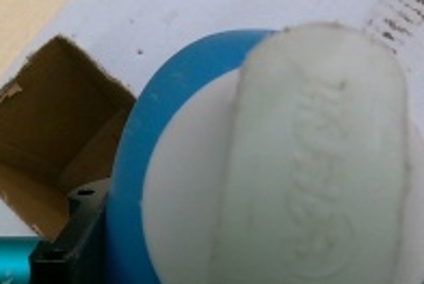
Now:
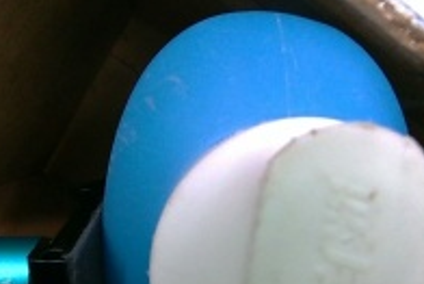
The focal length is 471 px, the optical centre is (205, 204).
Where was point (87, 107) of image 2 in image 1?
hidden
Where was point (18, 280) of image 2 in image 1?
moved
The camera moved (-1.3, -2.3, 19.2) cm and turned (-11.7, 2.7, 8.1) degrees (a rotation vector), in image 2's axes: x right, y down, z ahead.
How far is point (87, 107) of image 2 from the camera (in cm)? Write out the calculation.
Same point in image 1: hidden, so can't triangulate
Estimated depth ≈ 23.5 cm
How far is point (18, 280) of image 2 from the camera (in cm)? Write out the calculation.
Same point in image 1: it moved, so can't triangulate
Estimated depth ≈ 7.9 cm
